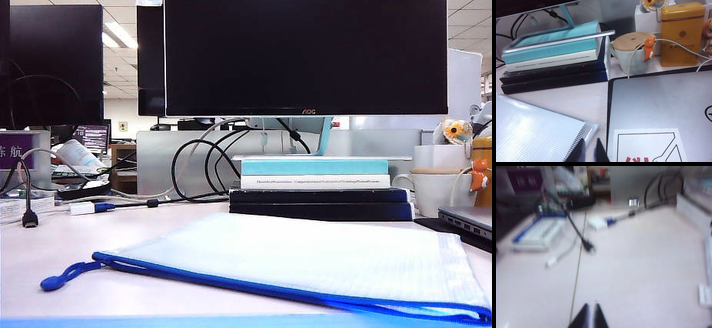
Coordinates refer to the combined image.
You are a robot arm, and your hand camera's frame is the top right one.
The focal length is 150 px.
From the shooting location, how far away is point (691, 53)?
0.36m

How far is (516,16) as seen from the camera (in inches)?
21.40

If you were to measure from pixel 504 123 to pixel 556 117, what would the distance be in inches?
4.58

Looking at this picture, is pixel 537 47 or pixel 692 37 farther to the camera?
pixel 537 47

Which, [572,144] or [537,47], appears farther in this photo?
[537,47]

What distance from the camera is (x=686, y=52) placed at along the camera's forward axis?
0.36 m

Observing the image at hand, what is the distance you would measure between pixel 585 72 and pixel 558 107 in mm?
107

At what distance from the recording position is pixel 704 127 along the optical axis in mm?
207

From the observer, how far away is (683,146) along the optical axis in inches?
7.53

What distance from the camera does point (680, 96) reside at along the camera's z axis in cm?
26.1

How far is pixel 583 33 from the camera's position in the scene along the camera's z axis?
1.389 feet

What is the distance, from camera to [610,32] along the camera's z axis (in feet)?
1.27

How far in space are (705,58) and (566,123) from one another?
344 mm

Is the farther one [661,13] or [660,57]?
[660,57]

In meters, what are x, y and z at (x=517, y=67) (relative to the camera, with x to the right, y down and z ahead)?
(-0.238, -0.034, 0.417)

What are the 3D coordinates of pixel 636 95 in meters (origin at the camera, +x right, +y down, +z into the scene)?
(0.057, 0.027, 0.285)

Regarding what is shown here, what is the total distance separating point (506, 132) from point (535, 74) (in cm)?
15.6

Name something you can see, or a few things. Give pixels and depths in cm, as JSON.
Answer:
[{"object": "file bag", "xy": [533, 135], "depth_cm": 28.4}]
